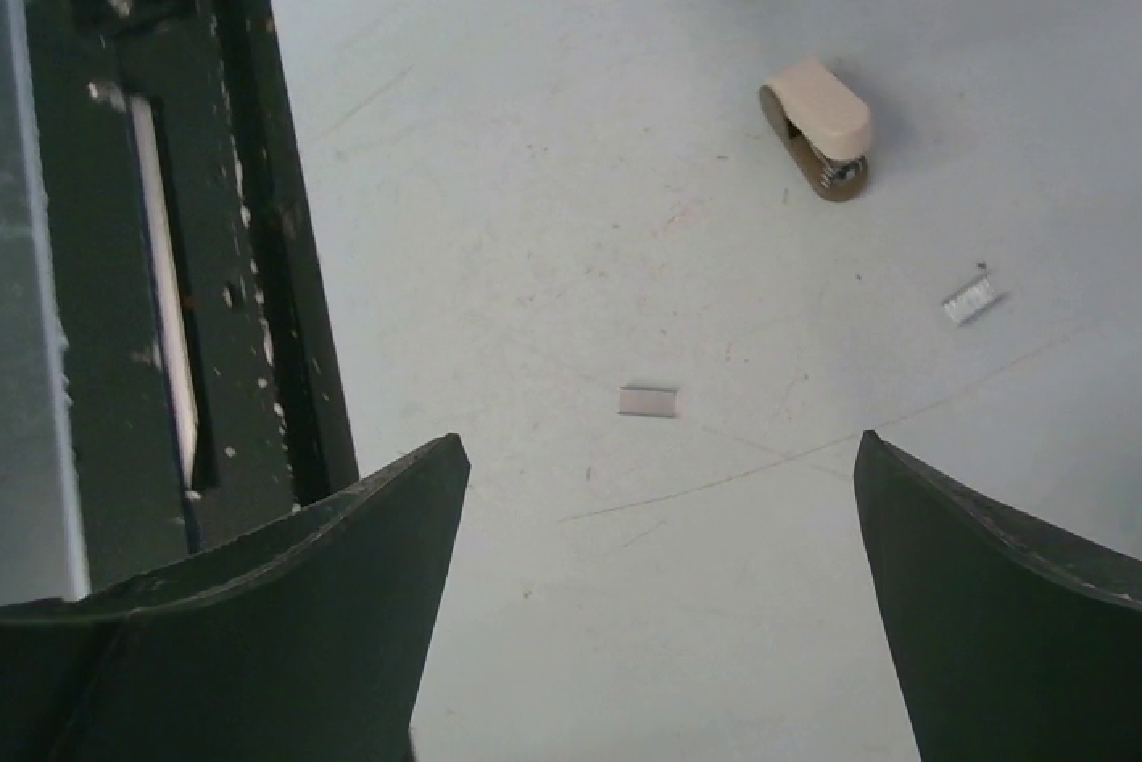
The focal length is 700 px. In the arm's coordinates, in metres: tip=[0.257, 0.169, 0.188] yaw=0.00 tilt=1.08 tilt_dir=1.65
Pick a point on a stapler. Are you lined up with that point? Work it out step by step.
Stapler: pixel (817, 113)
Spot straight below the gripper: (711, 479)
Error right in the picture ≈ 0.050 m
Error up in the picture ≈ 0.157 m
Picture right, in the arm's axes = (cos(yaw), sin(yaw)) = (cos(0.00), sin(0.00)) = (1.000, 0.000)
Picture up, in the arm's axes = (-sin(yaw), cos(yaw)) = (0.000, 1.000)
Move = error right × picture right + error up × picture up = 0.050 × (1.000, 0.000) + 0.157 × (0.000, 1.000) = (0.050, 0.157) m
Goal = tip + move = (0.257, 0.169) + (0.050, 0.157) = (0.307, 0.326) m
Length of the move = √(0.050² + 0.157²) = 0.165 m
Lined up (within 0.02 m)? 0.165 ≥ 0.02, so no
